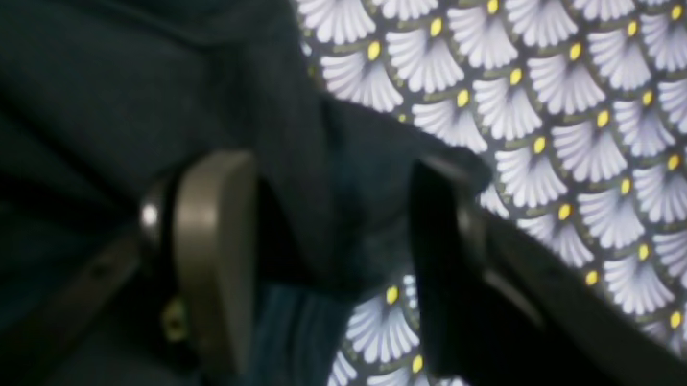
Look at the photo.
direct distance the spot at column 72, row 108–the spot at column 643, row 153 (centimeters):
21
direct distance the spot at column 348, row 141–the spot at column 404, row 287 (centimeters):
6
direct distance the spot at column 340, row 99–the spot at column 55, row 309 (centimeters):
13
